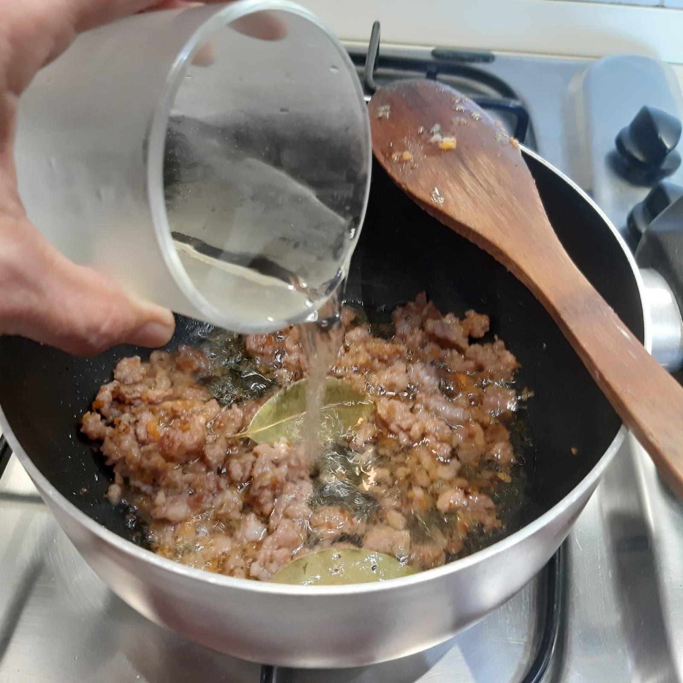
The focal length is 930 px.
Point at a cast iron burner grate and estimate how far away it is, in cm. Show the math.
Location: (447, 74)
Endpoints: (350, 48), (526, 109)
Size in the image = √((526 - 350)² + (109 - 48)²) = 186 px
Physical size ≈ 9.2 cm
Distance = focal length × physical size / size in the image = 930 × 9.2 / 186 = 46.0 cm
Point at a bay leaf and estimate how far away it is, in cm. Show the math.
Location: (341, 568)
Endpoints: (270, 579), (414, 570)
Size in the image = √((414 - 270)² + (579 - 570)²) = 144 px
Physical size ≈ 5.4 cm
Distance = focal length × physical size / size in the image = 930 × 5.4 / 144 = 34.9 cm
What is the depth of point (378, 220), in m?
0.430
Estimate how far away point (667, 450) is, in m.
0.287
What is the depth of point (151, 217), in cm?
24.9
